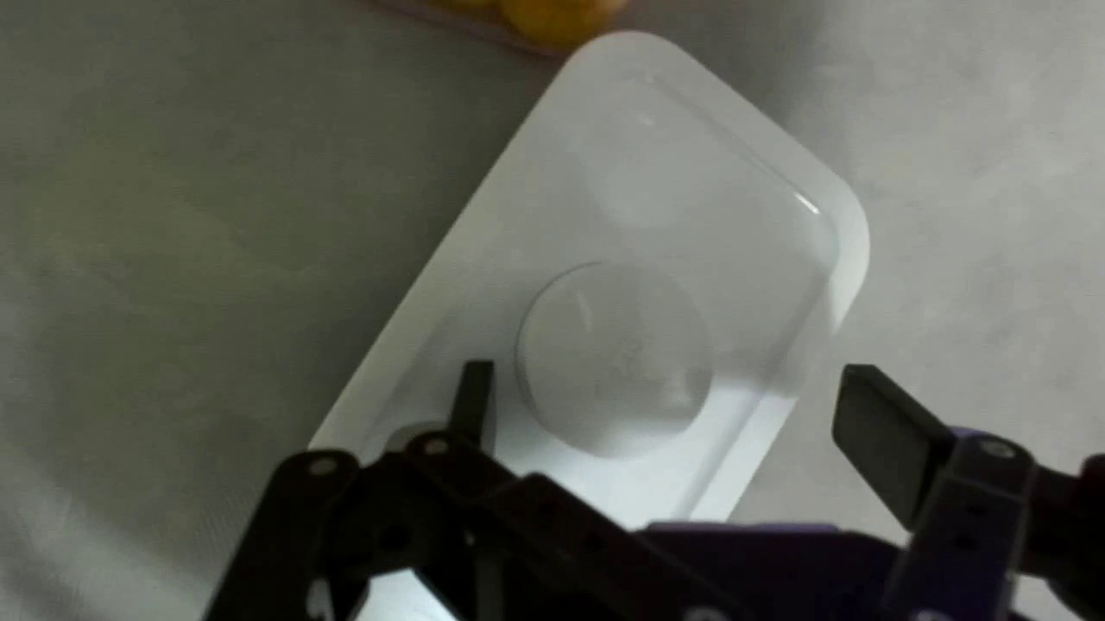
[request] How wide does the hand have to open to take the round button? (in millimeters) Reply in plain English.
[reply] It measures about 56 mm.
[request] What's the distance between the round button at (617, 358) and the lid at (691, 180)? (in millimeters) Reply in plain English.
[reply] ~57 mm
